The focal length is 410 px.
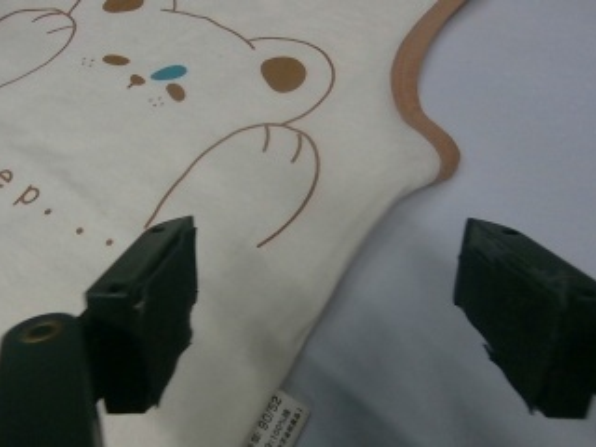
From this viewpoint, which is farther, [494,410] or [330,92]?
[330,92]

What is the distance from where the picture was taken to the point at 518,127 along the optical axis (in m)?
0.164

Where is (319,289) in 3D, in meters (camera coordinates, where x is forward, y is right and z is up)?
(0.130, 0.007, -0.021)

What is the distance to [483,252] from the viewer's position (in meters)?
0.087

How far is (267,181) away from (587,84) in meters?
0.144

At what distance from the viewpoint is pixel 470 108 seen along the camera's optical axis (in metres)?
0.170

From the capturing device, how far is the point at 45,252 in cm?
13.9

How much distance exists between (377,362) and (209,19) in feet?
0.606

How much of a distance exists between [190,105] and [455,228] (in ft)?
0.391

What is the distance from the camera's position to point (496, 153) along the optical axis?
0.157 metres

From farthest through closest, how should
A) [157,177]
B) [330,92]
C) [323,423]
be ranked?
[330,92] → [157,177] → [323,423]

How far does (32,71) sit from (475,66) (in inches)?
8.22

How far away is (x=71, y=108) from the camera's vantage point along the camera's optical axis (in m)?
0.176

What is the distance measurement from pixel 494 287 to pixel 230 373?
0.245ft

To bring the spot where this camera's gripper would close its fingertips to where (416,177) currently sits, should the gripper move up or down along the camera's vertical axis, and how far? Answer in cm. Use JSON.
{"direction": "up", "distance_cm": 2.3}

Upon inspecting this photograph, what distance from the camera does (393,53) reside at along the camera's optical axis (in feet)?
0.619

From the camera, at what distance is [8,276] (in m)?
0.134

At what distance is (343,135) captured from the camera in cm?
16.3

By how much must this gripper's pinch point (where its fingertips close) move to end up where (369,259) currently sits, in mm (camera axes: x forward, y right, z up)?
(22, 18, -6)

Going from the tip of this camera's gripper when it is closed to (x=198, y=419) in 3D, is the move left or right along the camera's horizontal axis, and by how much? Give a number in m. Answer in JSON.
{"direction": "left", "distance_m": 0.033}

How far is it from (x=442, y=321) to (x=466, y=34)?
0.144 metres

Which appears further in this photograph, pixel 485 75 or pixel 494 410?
pixel 485 75

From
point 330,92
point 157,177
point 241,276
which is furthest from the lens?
point 330,92

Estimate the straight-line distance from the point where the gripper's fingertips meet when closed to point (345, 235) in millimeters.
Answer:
29

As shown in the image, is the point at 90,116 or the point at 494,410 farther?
the point at 90,116

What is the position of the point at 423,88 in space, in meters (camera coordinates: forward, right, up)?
(0.177, 0.054, 0.059)

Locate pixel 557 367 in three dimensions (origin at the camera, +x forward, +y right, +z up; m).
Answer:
(0.068, 0.043, -0.024)
